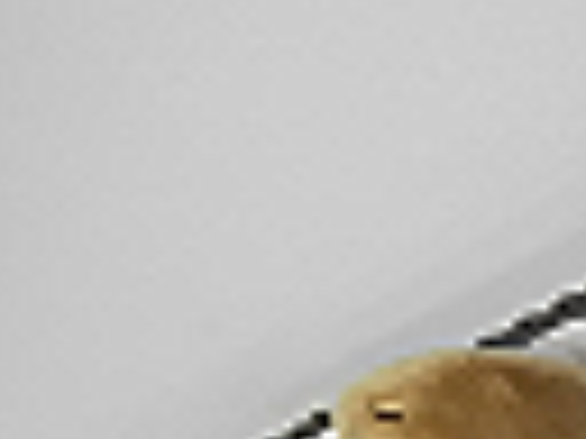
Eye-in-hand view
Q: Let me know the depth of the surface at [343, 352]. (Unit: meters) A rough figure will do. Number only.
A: 0.57
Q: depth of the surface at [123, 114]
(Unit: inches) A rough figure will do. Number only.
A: 21
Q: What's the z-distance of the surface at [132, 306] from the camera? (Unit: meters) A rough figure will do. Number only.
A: 0.65
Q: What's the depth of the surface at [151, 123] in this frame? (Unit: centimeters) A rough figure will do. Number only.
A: 53
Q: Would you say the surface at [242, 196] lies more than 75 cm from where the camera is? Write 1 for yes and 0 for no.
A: 0
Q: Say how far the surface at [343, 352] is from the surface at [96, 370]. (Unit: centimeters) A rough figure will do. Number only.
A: 28
